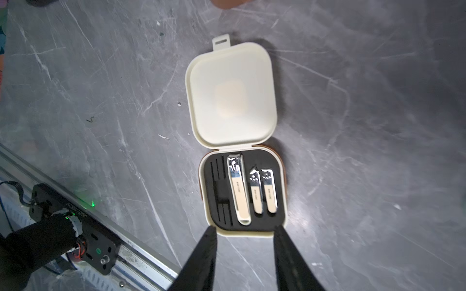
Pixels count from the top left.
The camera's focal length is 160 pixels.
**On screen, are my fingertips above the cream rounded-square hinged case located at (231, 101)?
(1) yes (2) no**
2

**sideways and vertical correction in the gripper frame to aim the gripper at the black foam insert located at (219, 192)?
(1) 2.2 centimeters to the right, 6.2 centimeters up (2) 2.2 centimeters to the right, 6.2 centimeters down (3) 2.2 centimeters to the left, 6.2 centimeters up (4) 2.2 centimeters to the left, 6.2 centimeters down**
4

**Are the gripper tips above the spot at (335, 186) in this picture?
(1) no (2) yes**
1

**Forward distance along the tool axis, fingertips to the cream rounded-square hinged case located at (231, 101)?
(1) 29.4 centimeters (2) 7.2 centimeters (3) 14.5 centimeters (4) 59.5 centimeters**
3

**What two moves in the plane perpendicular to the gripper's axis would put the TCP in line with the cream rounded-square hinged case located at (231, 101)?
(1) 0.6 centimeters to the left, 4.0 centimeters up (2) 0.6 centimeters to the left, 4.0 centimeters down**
1

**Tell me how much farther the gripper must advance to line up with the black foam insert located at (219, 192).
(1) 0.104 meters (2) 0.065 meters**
1

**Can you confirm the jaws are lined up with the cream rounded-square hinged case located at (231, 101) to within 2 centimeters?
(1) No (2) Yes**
1

